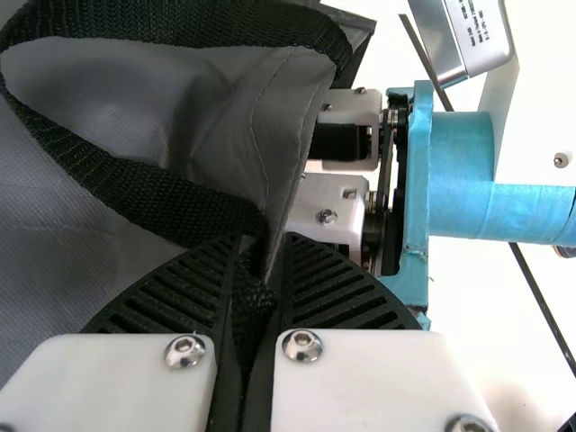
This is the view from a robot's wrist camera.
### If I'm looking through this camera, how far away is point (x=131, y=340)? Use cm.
Point (x=131, y=340) sits about 7 cm away.

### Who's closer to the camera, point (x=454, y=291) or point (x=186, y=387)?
That would be point (x=186, y=387).

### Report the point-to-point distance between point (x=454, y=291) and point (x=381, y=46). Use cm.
Close to 34 cm.

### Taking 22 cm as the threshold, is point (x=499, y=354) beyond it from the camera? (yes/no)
Yes.

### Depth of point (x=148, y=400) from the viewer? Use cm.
About 6 cm.

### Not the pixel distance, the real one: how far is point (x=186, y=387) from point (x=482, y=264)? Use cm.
Roughly 46 cm.

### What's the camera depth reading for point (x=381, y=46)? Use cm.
The depth is 49 cm.

